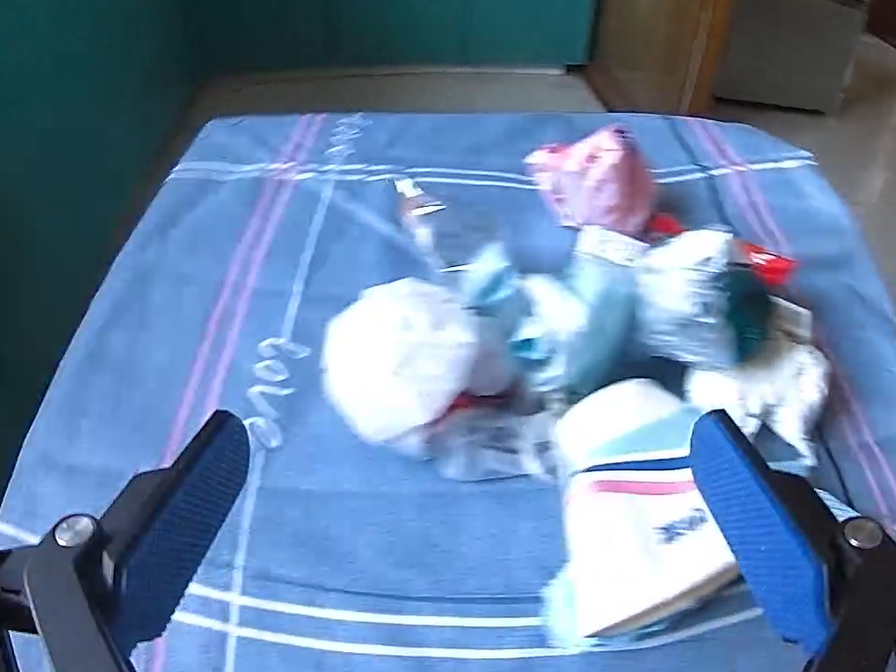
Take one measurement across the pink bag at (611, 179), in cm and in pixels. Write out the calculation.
Actual size ~ 6.7 cm
Endpoints: (552, 209), (645, 163)
Size in pixels = sqrt((645 - 552)**2 + (209 - 163)**2) = 104 px
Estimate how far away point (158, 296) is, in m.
0.297
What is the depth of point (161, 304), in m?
0.292
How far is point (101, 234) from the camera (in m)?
0.970
